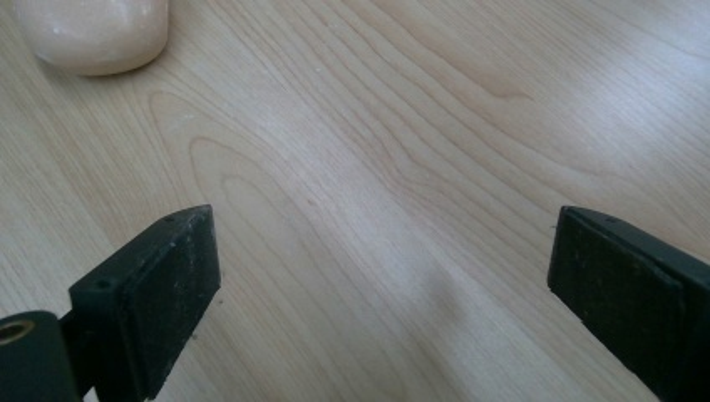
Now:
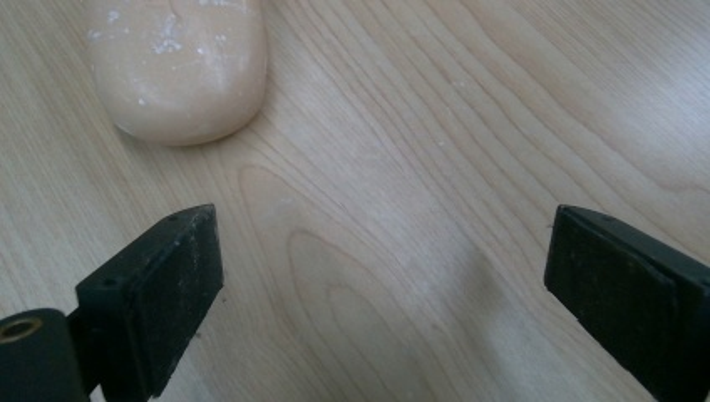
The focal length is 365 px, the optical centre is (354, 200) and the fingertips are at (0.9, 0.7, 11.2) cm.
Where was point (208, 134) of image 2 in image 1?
[118, 61]
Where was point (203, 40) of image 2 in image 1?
out of view
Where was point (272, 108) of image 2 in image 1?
[177, 48]
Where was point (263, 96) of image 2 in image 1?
[167, 36]
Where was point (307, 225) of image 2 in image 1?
[206, 133]
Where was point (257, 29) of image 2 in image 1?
out of view
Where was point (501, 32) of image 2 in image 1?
out of view
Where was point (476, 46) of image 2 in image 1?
out of view
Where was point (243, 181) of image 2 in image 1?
[153, 103]
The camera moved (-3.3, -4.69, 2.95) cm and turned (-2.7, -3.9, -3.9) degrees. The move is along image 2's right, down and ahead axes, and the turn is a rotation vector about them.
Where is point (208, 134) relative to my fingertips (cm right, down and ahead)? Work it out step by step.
Match in image 1: (118, 61)
Lens distortion: small
Without the rotation = (118, 61) rotated by (2.7, 3.9, 3.9) degrees = (158, 32)
Disparity in y = 32 - 134 = -102 px
Pixels from centre = 32 - 200 = -168 px
Depth = (focal length · move down - pixels from centre · move ahead) / disparity = (365 · (-4.69) - (-168) · 2.95) / (-102) = (-1711.85 - (-495.6)) / (-102) = -1216.25 / (-102) = 11.9 cm
Right of the camera = (x - centre x) · depth / focal length = (208 - 354) · 11.9 / 365 = -4.8 cm
Down from the camera = (y - centre y) · depth / focal length = (134 - 200) · 11.9 / 365 = -2.2 cm
From the fingertips = (right, down, depth) - fingertips = (-4.8, -2.2, 11.9) - (0.9, 0.7, 11.2) = (-5.7, -2.9, 0.7) cm
Between the fingers? no
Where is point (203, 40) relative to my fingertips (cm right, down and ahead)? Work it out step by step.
Match in image 1: out of view, so can't triangulate
Depth by eye ≈ 11.2 cm
Right of the camera = (x - centre x) · depth / focal length = (203 - 354) · 11.2 / 365 = -4.6 cm
Down from the camera = (y - centre y) · depth / focal length = (40 - 200) · 11.2 / 365 = -4.9 cm
From the fingertips = (right, down, depth) - fingertips = (-4.6, -4.9, 11.2) - (0.9, 0.7, 11.2) = (-5.5, -5.6, 0.0) cm
Between the fingers? no
